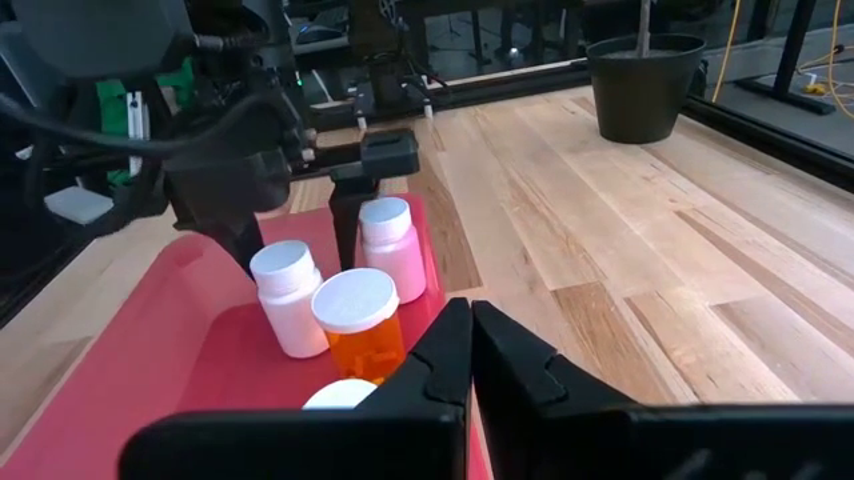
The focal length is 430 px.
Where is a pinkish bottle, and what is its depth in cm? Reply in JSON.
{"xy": [390, 235], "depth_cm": 28.8}
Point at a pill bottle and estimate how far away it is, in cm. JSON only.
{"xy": [354, 302], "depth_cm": 22.7}
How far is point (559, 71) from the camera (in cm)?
77.3
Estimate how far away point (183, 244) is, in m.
0.312
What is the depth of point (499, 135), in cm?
59.1
